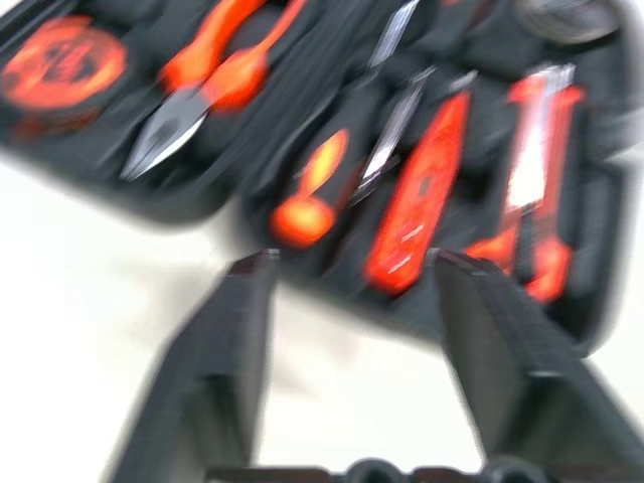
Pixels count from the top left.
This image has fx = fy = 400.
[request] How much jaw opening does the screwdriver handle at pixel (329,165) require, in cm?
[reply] I'd say 2.5 centimeters.
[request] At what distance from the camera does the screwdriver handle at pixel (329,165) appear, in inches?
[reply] I'd say 6.2 inches.
